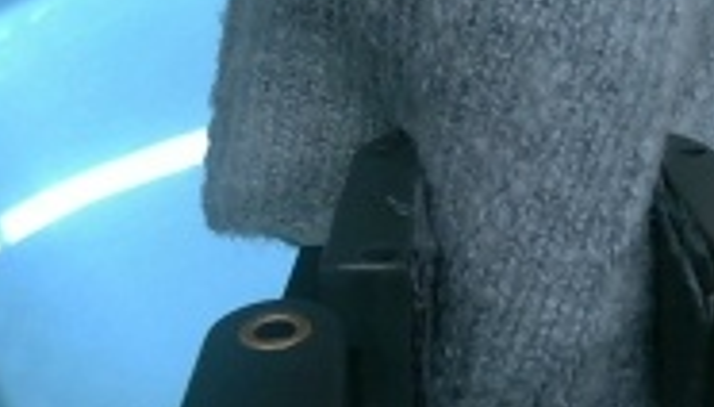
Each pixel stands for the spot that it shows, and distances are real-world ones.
spatial distance point (101, 97) to point (516, 147)	210 millimeters
point (650, 90) z distance from camera	88 millimeters
depth to point (82, 159)	268 millimeters
sensor-to-point (669, 44) distance	90 millimeters
